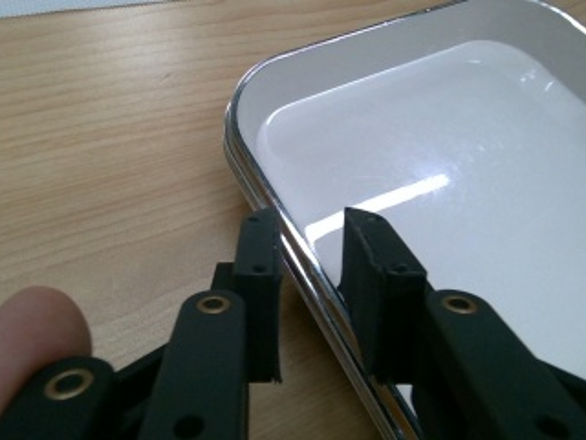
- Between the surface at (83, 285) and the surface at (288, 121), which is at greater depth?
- the surface at (288, 121)
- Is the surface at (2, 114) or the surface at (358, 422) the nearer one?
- the surface at (358, 422)
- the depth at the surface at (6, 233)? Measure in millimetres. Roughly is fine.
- around 120 mm
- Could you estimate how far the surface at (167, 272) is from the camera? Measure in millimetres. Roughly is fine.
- around 124 mm
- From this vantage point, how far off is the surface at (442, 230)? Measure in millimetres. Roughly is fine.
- around 141 mm
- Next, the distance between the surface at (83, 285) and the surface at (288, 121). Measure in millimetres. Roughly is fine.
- around 94 mm
